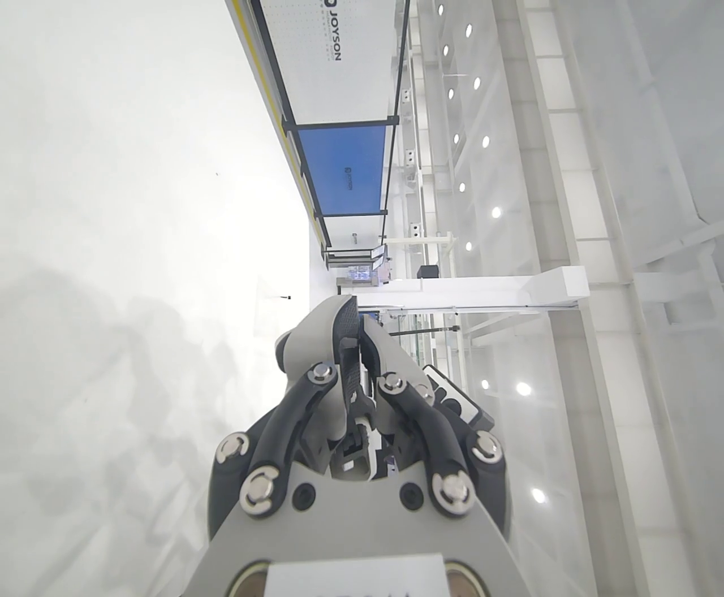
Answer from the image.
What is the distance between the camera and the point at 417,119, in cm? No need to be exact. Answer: 605 cm
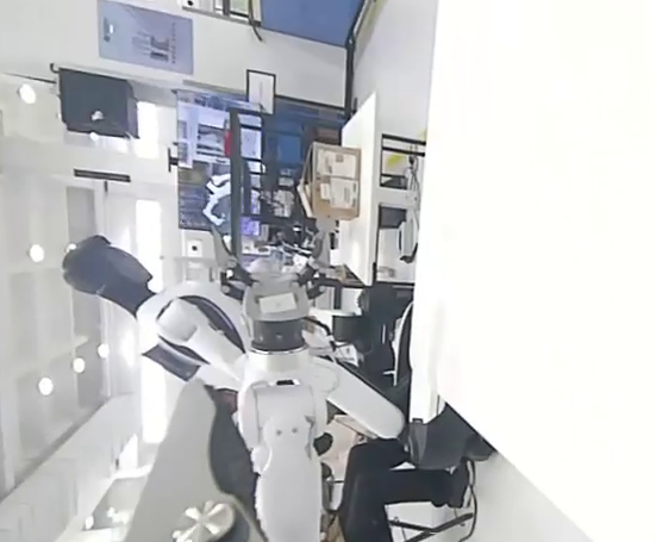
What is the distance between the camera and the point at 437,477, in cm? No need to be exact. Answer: 225 cm
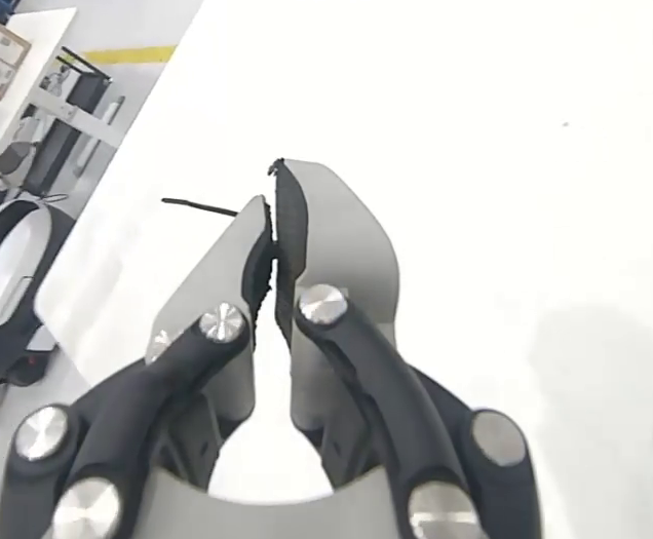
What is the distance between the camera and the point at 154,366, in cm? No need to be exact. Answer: 7 cm
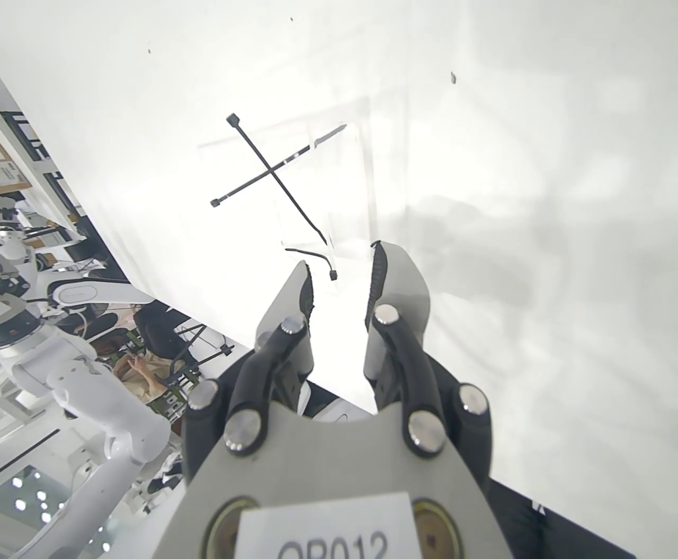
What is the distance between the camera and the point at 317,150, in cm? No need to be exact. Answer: 15 cm
